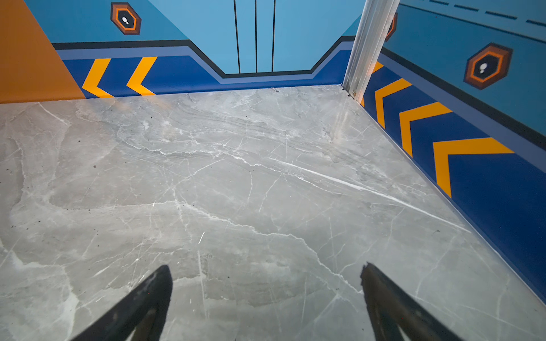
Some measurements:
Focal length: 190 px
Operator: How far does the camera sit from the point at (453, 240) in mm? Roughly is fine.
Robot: 194 mm
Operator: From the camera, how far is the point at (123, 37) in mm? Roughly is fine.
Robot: 344 mm
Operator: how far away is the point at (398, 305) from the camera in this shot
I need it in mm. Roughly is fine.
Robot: 68 mm
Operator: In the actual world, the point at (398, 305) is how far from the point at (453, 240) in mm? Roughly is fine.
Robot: 192 mm
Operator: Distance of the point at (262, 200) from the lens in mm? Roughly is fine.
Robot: 221 mm
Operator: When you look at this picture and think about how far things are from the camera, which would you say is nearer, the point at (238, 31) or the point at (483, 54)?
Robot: The point at (483, 54)
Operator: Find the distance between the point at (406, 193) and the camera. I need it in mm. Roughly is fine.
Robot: 232 mm
